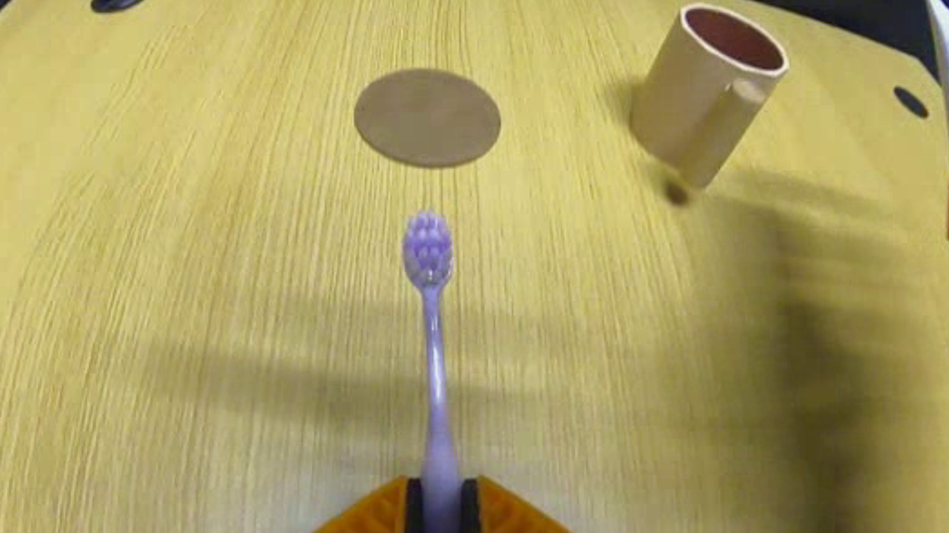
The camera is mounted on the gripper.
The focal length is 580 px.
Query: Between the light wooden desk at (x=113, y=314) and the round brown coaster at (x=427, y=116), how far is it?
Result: 22.1 centimetres
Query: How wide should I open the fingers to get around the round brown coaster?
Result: 9.0 centimetres
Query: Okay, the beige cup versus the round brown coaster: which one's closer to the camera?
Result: The beige cup
